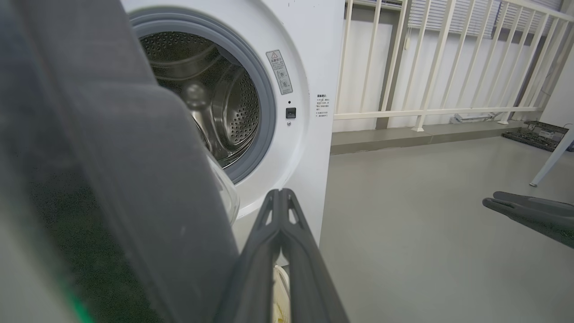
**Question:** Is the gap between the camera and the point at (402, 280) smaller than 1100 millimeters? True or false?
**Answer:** True

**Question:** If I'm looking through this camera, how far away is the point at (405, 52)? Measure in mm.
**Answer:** 1317 millimeters

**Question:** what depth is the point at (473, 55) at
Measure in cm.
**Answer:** 137.6 centimeters

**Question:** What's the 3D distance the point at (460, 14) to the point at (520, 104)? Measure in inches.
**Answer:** 42.2 inches

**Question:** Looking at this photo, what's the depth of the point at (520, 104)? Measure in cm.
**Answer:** 170.2 centimeters

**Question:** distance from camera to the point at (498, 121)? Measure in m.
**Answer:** 1.753 meters

